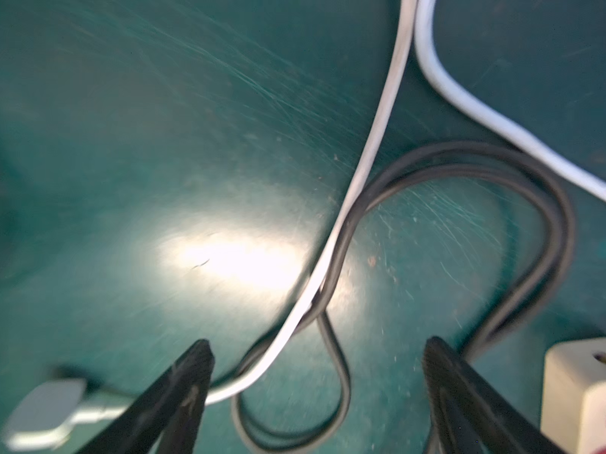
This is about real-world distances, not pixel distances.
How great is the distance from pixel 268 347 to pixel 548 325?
191mm

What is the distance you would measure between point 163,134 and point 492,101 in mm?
183

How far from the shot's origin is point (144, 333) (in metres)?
0.19

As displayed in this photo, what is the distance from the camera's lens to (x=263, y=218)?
159 mm

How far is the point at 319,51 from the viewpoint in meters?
0.13

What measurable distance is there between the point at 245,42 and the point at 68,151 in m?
0.12

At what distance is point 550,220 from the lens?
0.472 ft

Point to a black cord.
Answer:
(563, 219)

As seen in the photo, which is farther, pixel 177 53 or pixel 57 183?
pixel 57 183

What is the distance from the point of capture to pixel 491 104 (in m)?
0.13

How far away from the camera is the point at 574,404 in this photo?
0.16m

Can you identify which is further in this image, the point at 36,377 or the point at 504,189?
the point at 36,377

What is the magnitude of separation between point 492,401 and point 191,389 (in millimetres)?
86

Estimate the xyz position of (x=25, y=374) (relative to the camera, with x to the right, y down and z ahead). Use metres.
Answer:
(-0.215, 0.107, 0.215)

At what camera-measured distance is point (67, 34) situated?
13.6 cm

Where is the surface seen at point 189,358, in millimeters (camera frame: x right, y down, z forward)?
(-37, 40, 88)

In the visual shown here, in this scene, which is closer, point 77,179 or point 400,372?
point 77,179

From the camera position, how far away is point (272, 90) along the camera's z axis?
13.6 cm
